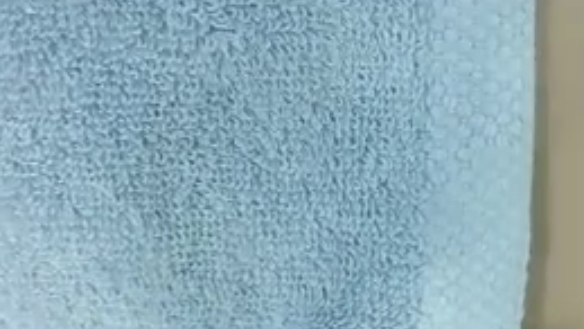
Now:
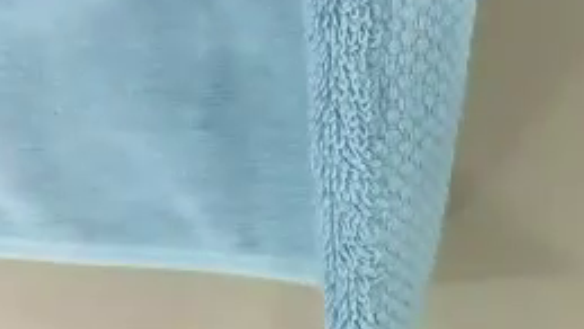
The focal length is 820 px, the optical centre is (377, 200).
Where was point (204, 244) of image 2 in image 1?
out of view
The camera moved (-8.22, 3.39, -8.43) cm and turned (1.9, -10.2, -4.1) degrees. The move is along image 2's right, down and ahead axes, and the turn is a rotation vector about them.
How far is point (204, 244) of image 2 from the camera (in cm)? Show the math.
Same point in image 1: out of view, so can't triangulate
Depth ≈ 25.8 cm
